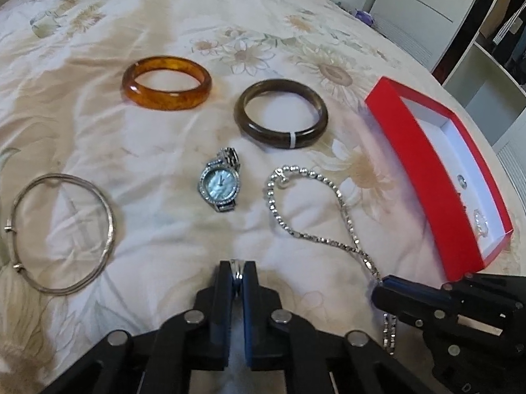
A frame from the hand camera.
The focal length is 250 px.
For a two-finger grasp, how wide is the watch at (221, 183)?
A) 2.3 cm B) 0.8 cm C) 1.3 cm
A
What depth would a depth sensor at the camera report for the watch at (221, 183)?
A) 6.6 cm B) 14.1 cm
B
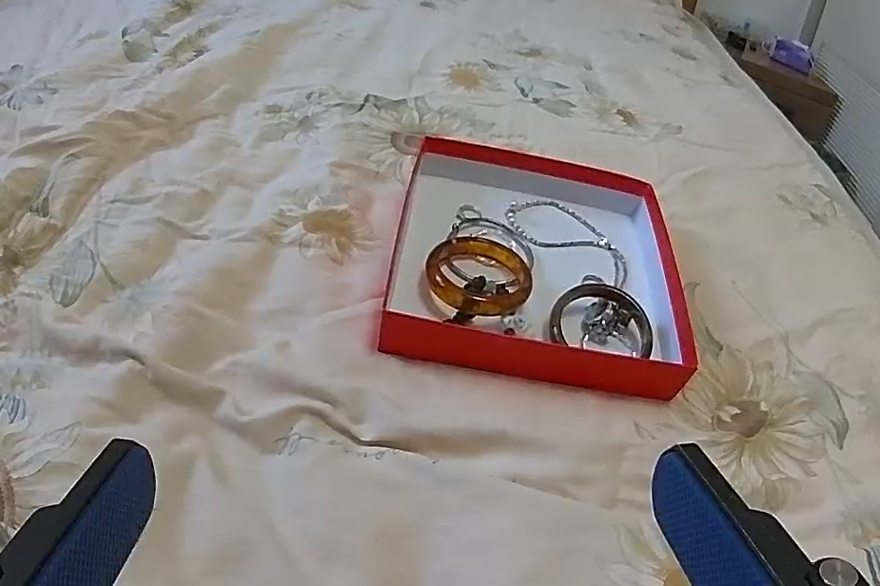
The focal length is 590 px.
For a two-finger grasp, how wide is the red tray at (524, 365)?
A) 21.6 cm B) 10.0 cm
A
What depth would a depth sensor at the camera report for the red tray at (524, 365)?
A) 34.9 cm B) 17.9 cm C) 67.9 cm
A
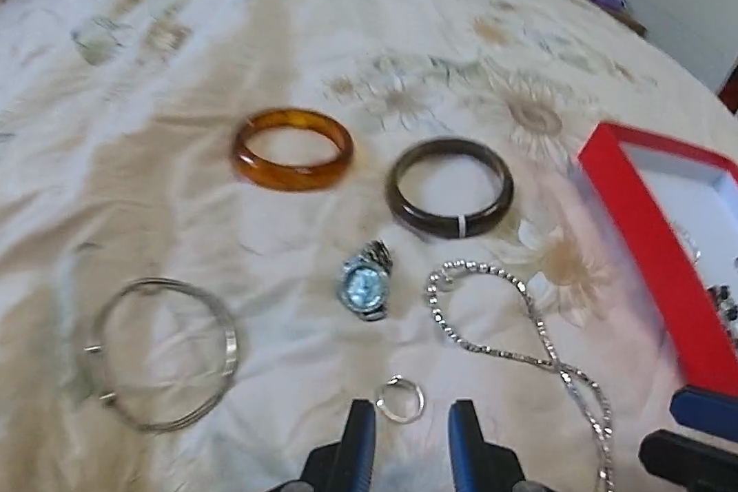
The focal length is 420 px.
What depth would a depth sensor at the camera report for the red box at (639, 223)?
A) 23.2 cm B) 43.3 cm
A
